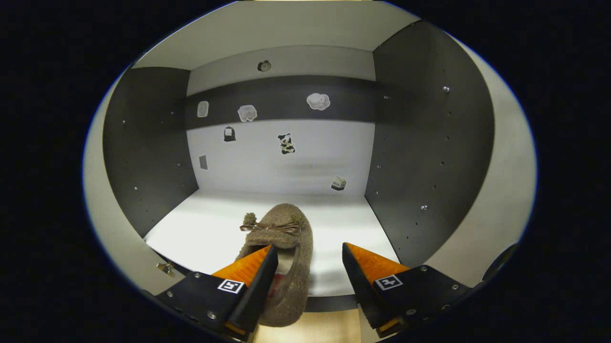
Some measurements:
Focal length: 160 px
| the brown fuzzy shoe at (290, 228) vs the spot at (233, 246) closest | The brown fuzzy shoe at (290, 228). |
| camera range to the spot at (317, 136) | 33.8 centimetres. |
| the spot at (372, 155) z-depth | 34.1 centimetres. |
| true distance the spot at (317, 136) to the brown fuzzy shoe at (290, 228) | 24.6 centimetres. |
